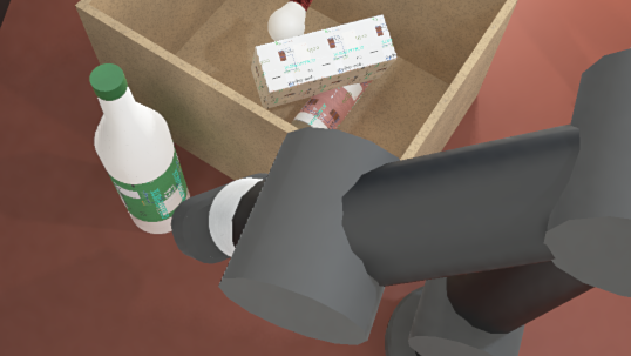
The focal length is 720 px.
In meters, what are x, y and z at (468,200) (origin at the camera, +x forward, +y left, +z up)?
(0.414, -0.088, -0.013)

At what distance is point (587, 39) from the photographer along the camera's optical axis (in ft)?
3.505

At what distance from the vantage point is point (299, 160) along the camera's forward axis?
47.3 cm

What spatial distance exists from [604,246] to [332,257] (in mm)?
156

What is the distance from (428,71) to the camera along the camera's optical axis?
1027 mm

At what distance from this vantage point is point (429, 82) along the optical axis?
40.32 inches

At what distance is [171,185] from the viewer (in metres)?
0.831

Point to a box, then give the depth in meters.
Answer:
(321,61), 0.864 meters

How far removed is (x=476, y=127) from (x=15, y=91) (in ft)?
2.076

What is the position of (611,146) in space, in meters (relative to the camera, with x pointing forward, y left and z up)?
(0.375, -0.157, 0.017)

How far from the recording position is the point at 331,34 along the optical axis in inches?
34.24

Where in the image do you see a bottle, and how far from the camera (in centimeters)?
(137, 153), 74.3 centimeters

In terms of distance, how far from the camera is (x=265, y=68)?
85.3cm

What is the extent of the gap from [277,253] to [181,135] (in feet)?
1.734

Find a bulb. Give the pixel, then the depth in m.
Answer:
[291, 15], 0.873 m

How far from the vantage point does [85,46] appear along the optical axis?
40.84 inches
